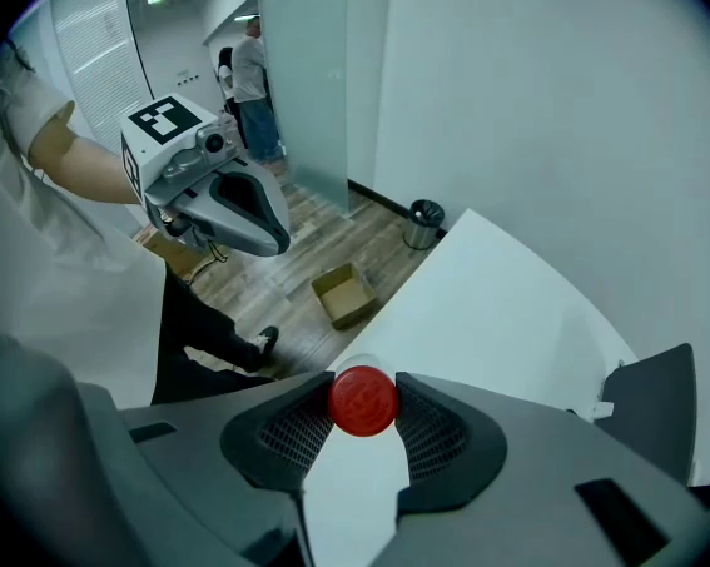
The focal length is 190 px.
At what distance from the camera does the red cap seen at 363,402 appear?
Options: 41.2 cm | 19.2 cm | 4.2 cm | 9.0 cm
9.0 cm
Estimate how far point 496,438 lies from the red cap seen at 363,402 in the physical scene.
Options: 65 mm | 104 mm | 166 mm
65 mm
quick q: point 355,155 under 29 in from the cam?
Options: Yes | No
No
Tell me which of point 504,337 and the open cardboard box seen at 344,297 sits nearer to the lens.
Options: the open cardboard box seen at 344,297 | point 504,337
point 504,337
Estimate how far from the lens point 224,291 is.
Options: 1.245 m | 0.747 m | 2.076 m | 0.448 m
1.245 m
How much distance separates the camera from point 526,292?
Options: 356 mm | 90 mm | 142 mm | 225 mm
356 mm
